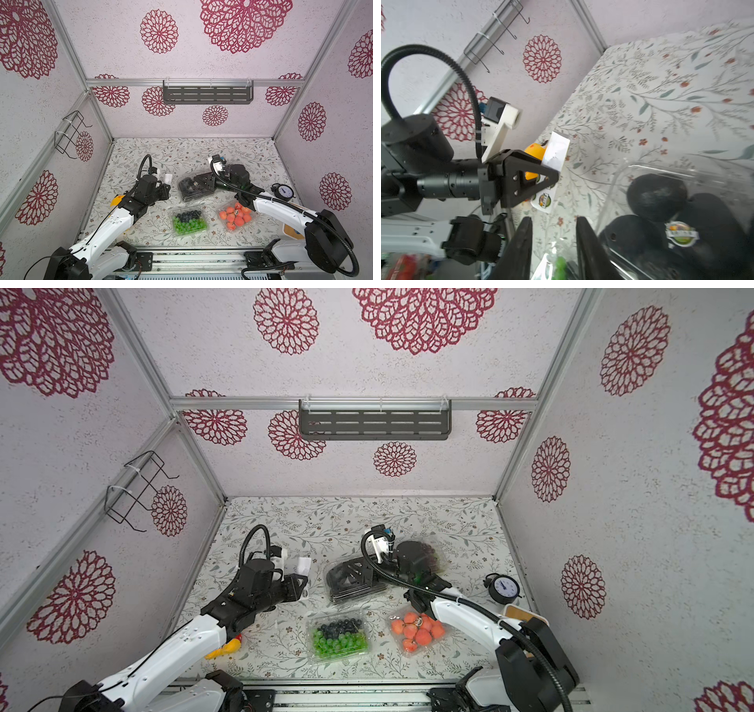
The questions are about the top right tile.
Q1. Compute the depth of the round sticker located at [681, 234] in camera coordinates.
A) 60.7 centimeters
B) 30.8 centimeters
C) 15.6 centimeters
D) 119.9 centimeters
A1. C)

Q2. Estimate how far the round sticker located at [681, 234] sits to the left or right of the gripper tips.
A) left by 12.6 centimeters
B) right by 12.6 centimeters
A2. B)

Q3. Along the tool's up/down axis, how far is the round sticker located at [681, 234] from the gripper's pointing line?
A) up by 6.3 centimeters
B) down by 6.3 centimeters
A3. B)

